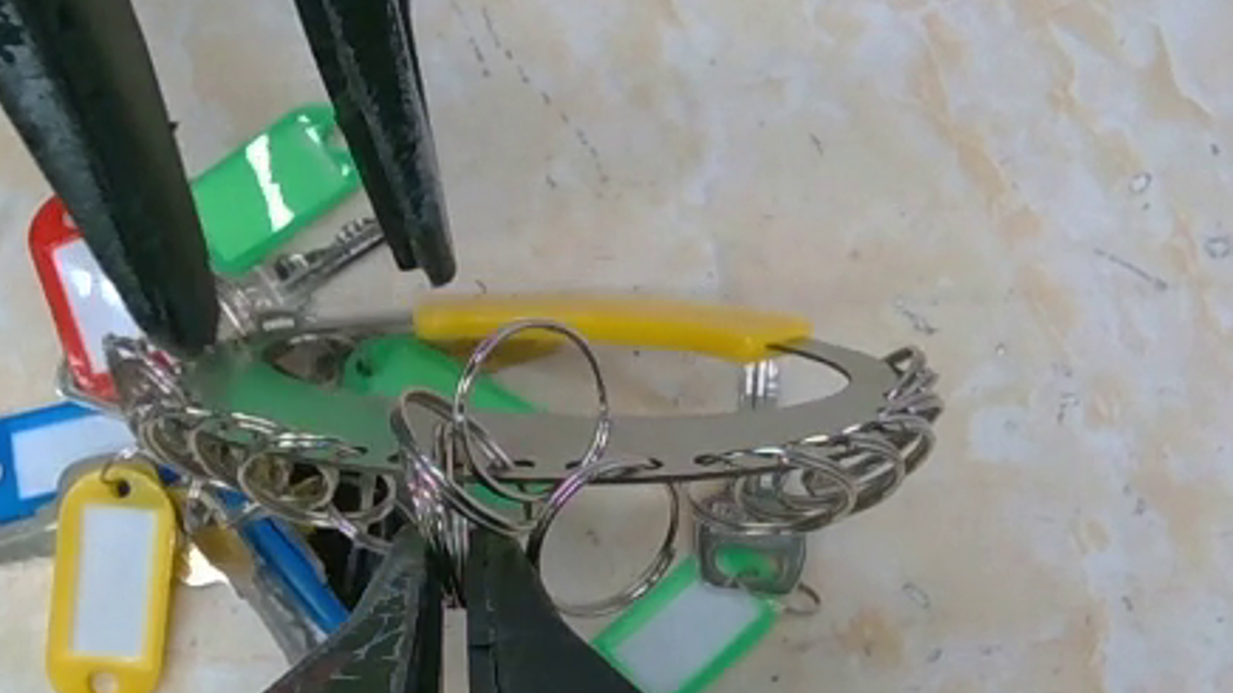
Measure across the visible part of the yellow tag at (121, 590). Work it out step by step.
Real size ≈ 2.2 cm
Endpoints: (55, 584), (170, 595)
Size in pixels = √((170 - 55)² + (595 - 584)²) = 116 px
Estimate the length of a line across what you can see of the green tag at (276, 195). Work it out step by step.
Real size ≈ 2.2 cm
Endpoints: (244, 147), (301, 231)
Size in pixels = √((301 - 244)² + (231 - 147)²) = 102 px
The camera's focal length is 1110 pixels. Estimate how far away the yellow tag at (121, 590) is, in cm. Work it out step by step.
Distance = focal length · real size / size in pixels = 1110 · 2.2 / 116 = 21.1 cm
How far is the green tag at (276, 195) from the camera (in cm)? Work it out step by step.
Distance = focal length · real size / size in pixels = 1110 · 2.2 / 102 = 23.9 cm
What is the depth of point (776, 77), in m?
0.256
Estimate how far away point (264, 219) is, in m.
0.232
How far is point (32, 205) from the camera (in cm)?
23.2
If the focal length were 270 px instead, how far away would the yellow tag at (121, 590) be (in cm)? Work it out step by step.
Distance = focal length · real size / size in pixels = 270 · 2.2 / 116 = 5.1 cm
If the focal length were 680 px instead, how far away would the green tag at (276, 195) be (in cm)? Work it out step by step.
Distance = focal length · real size / size in pixels = 680 · 2.2 / 102 = 14.7 cm
